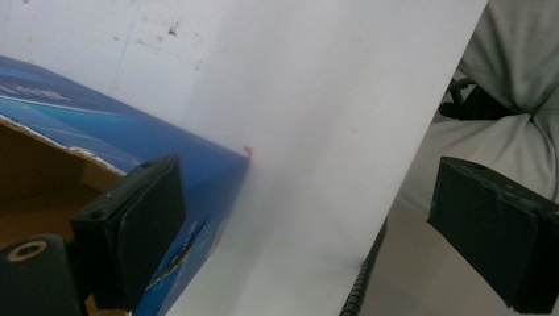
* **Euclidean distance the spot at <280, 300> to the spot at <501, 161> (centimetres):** 33
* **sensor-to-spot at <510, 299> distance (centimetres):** 7
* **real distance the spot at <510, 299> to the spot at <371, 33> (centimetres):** 24
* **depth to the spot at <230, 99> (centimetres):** 27
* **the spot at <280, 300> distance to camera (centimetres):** 29
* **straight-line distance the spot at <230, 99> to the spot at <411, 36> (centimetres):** 18
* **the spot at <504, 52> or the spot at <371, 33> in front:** spot at <371, 33>
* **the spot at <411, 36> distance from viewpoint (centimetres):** 26
